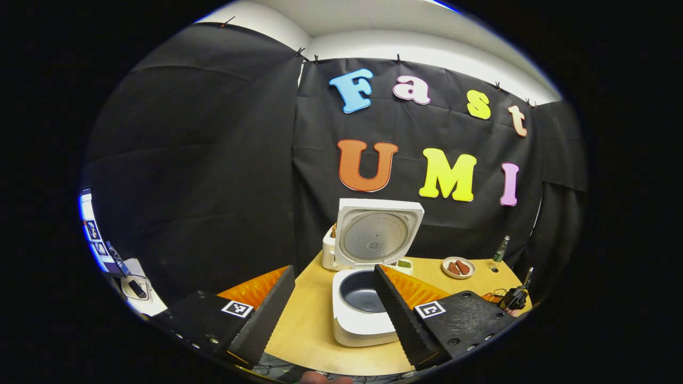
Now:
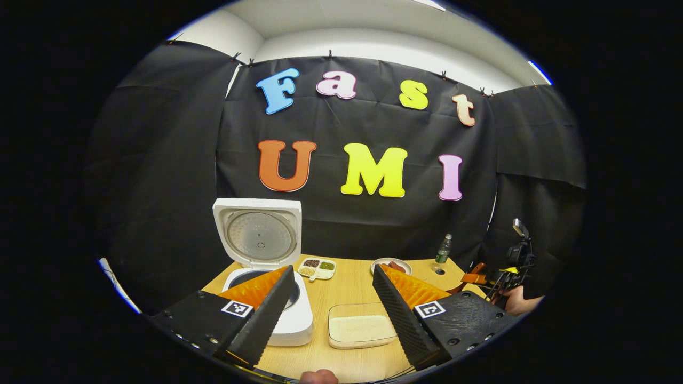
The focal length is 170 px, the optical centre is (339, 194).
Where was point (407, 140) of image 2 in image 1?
[476, 147]
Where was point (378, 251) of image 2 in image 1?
[444, 251]
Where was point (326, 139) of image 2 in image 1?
[406, 142]
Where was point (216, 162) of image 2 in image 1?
[292, 158]
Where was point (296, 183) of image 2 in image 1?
[377, 184]
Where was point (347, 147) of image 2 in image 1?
[425, 151]
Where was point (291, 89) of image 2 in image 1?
[368, 90]
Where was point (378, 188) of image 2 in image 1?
[452, 191]
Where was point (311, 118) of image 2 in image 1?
[391, 121]
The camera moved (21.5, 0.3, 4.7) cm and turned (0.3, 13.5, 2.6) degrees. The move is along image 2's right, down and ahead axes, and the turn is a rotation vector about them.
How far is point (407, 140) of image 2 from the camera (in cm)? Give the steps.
In image 1: (476, 147)
Lens distortion: too large to triangulate
Estimated depth ≈ 81.9 cm
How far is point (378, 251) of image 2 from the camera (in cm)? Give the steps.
In image 1: (444, 251)
Lens distortion: too large to triangulate
Estimated depth ≈ 89.8 cm
